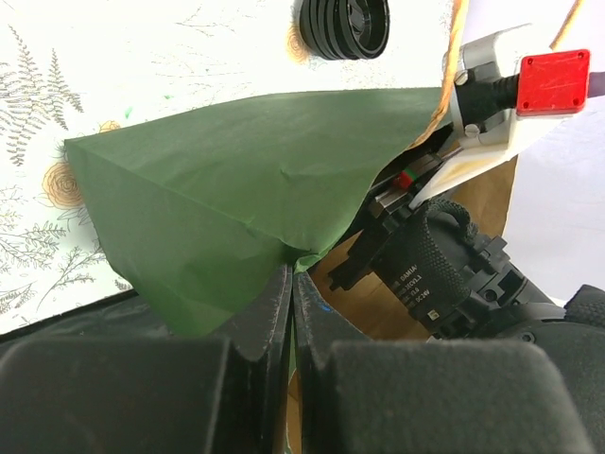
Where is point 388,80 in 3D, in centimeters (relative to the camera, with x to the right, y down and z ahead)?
(14.3, -22.9, 56.6)

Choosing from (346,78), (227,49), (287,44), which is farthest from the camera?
(346,78)

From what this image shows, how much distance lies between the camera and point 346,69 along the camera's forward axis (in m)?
0.500

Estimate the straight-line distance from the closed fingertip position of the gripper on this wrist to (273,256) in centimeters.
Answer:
1.0

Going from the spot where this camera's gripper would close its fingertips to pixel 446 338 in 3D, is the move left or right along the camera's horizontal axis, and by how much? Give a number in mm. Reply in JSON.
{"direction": "right", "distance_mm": 81}

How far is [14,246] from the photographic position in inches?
11.67

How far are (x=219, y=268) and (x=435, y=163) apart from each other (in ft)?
0.393

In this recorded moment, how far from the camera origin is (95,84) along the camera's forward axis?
1.003 ft

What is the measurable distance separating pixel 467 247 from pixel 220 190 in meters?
0.131

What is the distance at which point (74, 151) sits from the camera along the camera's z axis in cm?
28.5

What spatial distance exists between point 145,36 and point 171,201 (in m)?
0.210

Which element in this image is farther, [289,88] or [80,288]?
[289,88]

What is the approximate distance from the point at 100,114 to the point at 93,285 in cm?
15.6

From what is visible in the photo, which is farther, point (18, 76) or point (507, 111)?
point (18, 76)

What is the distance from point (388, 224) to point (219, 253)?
86 mm

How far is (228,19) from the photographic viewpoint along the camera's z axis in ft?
1.208

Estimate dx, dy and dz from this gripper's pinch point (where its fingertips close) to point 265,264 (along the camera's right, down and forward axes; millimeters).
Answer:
(-11, -4, 4)

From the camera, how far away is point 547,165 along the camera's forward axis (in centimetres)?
62.2

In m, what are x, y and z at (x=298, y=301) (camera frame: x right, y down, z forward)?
(0.001, 0.020, 0.104)

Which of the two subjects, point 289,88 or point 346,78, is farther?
point 346,78

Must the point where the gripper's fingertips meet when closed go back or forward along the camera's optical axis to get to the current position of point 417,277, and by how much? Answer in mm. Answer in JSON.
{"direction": "forward", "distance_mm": 47}

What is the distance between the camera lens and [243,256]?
0.533 feet

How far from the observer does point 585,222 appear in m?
0.604

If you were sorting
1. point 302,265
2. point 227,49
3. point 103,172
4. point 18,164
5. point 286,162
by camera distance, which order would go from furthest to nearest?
point 227,49 > point 18,164 > point 103,172 > point 286,162 > point 302,265

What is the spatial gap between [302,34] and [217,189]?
324 mm

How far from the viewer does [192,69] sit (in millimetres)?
357

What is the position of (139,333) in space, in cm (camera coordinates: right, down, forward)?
(-16.6, 11.0, 39.4)
